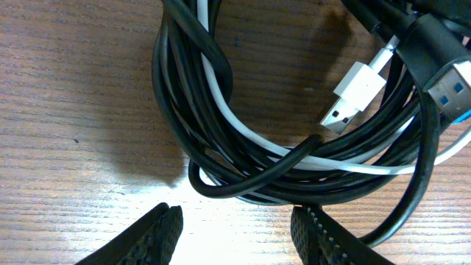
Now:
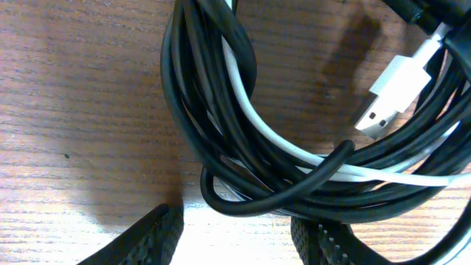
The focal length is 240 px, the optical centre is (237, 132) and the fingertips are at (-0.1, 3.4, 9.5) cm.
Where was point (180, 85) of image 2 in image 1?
[168, 87]
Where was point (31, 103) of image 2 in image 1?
[45, 95]
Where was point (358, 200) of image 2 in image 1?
[322, 186]
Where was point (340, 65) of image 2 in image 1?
[317, 61]
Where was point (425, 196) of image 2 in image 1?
[378, 183]
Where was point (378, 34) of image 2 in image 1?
[352, 33]
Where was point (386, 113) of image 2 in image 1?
[348, 112]
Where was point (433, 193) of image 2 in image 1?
[385, 180]
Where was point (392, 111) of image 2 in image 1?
[354, 110]
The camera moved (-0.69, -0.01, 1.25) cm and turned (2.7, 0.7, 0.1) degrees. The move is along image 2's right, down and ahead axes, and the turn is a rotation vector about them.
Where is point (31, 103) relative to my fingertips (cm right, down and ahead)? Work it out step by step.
Match in image 1: (45, 95)
Lens distortion: small
Corrected for the turn = (45, 95) rotated by (-2.7, -0.7, -0.1) degrees = (41, 107)
Disparity in x = 41 - 31 = 10 px
Pixels from centre = 41 - 237 = -196 px
Depth = (focal length * move right - pixels from centre * move ahead) / disparity = (240 * (-0.69) - (-196) * 1.25) / 10 = (-165.6 - (-245)) / 10 = 79.4 / 10 = 7.9 cm
Right of the camera = (x - centre x) * depth / focal length = (31 - 237) * 7.9 / 240 = -6.8 cm
Down from the camera = (y - centre y) * depth / focal length = (103 - 132) * 7.9 / 240 = -1.0 cm
Offset = (right, down, depth) - fingertips = (-6.8, -1.0, 7.9) - (-0.1, 3.4, 9.5) = (-6.7, -4.4, -1.6) cm
Would closing now pinch that exact spot? no
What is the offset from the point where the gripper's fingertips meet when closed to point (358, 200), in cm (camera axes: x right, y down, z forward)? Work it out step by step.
Match in image 1: (322, 186)
Lens distortion: small
Corrected for the turn = (322, 186) rotated by (-2.7, -0.7, -0.1) degrees = (320, 198)
Disparity in x = 320 - 358 = -38 px
Pixels from centre = 320 - 237 = 83 px
Depth = (focal length * move right - pixels from centre * move ahead) / disparity = (240 * (-0.69) - 83 * 1.25) / (-38) = (-165.6 - 103.75) / (-38) = -269.35 / (-38) = 7.1 cm
Right of the camera = (x - centre x) * depth / focal length = (358 - 237) * 7.1 / 240 = 3.6 cm
Down from the camera = (y - centre y) * depth / focal length = (200 - 132) * 7.1 / 240 = 2.0 cm
Offset = (right, down, depth) - fingertips = (3.6, 2.0, 7.1) - (-0.1, 3.4, 9.5) = (3.7, -1.4, -2.4) cm
Would closing now pinch that exact spot? no
